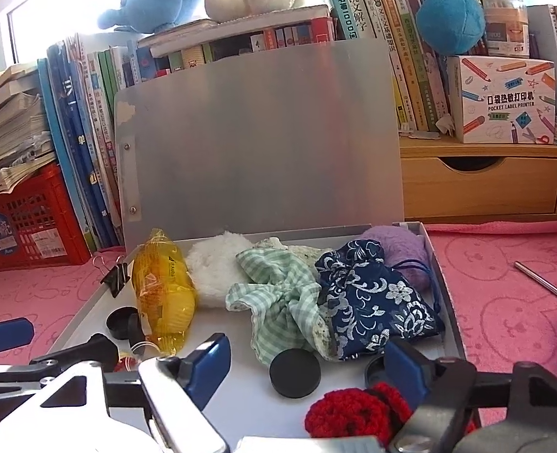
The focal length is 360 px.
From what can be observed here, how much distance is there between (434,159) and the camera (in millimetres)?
355

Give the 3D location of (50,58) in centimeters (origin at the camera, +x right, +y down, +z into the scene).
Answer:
(-29.3, -21.7, 35.5)

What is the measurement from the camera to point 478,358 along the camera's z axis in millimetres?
211

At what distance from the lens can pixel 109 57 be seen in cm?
38.0

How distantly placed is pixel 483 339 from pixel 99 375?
24.9 centimetres

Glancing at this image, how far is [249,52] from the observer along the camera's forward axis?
38.3 cm

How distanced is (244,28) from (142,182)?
20.7 centimetres

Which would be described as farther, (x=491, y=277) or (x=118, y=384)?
(x=491, y=277)

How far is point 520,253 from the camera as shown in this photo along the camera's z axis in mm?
304

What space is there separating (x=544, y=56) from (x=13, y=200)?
73.2 centimetres

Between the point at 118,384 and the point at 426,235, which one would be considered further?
the point at 426,235

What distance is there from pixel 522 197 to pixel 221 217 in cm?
34.4

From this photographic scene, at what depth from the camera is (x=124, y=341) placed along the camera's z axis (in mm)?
284

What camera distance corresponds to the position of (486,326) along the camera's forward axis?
236 millimetres

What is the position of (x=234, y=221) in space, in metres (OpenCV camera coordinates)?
(-0.047, -0.006, 0.391)

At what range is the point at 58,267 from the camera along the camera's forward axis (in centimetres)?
46.2

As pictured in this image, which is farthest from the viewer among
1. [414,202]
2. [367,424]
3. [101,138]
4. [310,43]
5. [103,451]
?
[101,138]

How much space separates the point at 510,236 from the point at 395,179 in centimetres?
15.0

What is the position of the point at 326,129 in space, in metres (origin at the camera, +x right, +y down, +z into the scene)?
(0.046, -0.097, 0.347)

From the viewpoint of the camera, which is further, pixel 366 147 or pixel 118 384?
pixel 366 147

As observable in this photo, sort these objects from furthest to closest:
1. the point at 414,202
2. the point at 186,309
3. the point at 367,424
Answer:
the point at 414,202, the point at 186,309, the point at 367,424

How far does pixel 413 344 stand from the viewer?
9.13 inches

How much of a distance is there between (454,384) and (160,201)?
1.242 feet
